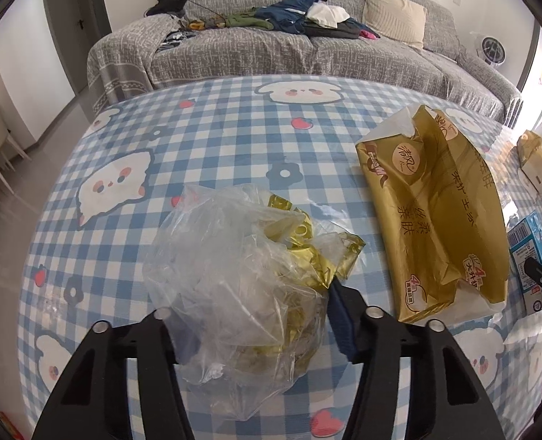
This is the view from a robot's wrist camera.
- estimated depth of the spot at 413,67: 0.623 metres
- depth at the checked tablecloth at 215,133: 0.215 metres
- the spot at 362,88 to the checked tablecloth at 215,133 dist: 0.239 metres
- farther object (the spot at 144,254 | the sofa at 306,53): the sofa at 306,53
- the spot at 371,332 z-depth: 0.070 metres
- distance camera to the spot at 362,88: 0.281 metres
